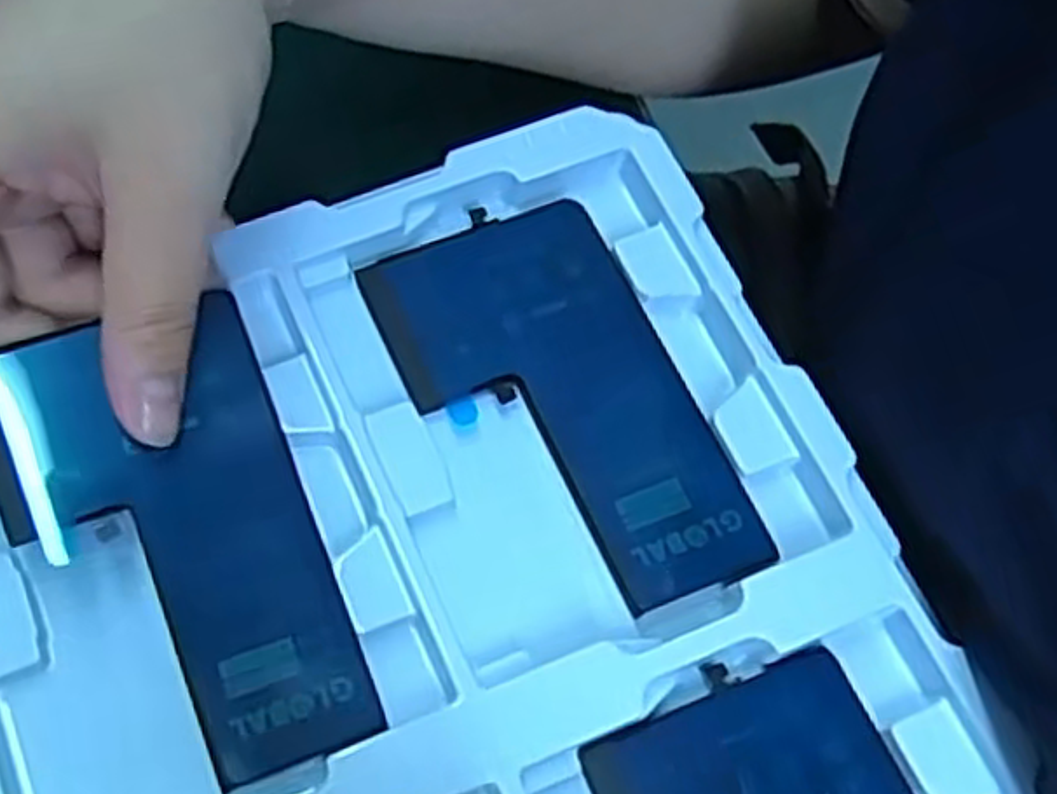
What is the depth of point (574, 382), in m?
0.28
